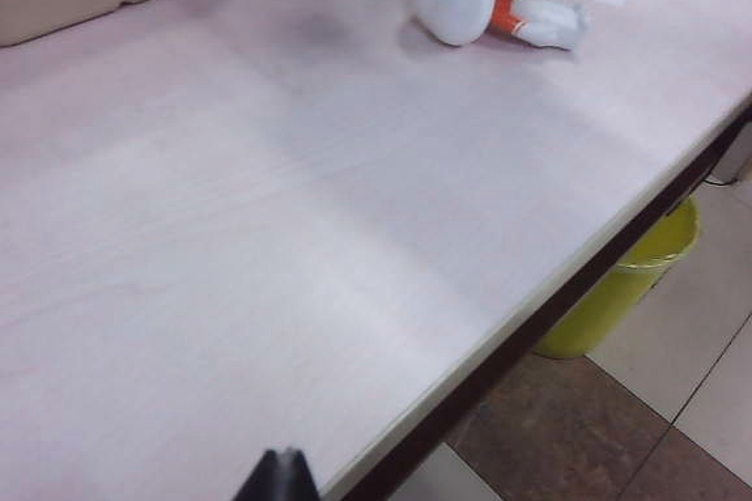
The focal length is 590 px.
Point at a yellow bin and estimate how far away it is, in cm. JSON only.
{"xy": [628, 287], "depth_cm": 80.7}
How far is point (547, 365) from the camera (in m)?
0.974
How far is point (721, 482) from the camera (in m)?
0.867
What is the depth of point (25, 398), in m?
0.170
